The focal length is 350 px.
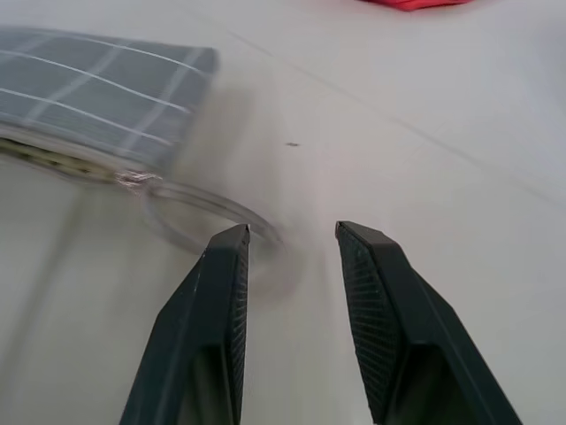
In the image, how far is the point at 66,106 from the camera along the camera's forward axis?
0.15 meters

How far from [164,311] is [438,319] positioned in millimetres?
49

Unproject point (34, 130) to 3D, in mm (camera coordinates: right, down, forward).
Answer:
(-96, -32, 136)

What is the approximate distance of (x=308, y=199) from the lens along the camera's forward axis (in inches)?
6.76

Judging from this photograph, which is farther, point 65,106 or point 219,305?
point 65,106

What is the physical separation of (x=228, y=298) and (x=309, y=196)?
11.6cm

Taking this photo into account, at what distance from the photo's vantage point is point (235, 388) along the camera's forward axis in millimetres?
62

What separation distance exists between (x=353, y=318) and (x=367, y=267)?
18 mm

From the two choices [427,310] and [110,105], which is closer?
[427,310]

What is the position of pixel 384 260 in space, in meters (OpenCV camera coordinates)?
(0.022, 0.010, 0.071)

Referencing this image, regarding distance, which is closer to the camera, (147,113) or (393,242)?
(393,242)

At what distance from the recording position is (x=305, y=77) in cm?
25.1

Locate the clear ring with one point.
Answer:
(190, 213)

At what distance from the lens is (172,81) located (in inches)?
6.62

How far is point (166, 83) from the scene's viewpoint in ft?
0.54

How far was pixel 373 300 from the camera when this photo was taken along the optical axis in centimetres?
6.9

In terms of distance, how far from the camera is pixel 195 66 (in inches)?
7.13

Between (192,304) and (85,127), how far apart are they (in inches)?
4.26
